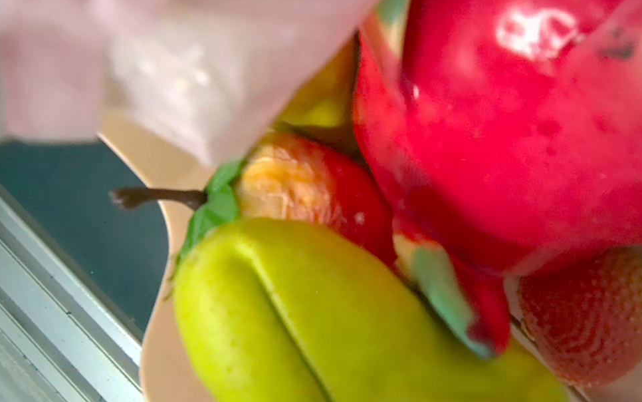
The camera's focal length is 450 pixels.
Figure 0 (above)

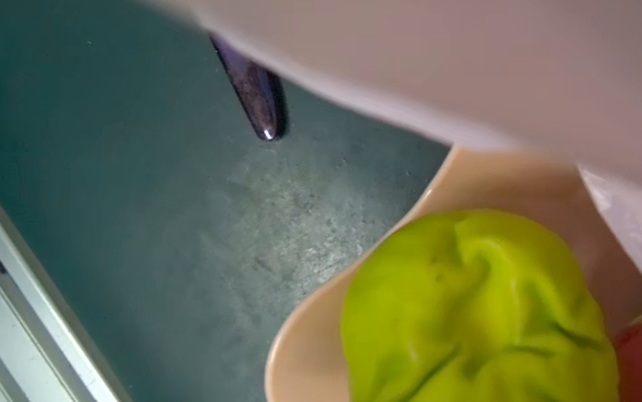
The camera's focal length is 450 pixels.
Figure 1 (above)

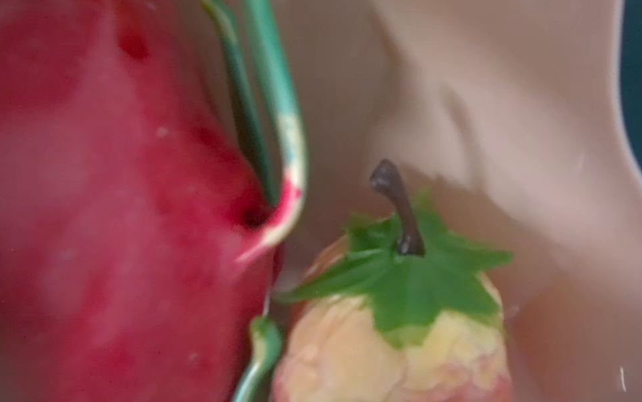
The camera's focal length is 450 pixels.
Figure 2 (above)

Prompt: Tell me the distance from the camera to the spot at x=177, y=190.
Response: 7.6 centimeters

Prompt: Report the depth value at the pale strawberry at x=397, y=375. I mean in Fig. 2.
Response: 8.0 centimeters

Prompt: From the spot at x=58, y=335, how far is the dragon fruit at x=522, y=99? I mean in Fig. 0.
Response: 27.8 centimeters

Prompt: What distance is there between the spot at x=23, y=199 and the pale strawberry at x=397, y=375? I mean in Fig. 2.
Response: 6.1 centimeters

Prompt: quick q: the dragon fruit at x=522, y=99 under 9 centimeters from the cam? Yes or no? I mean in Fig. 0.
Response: Yes

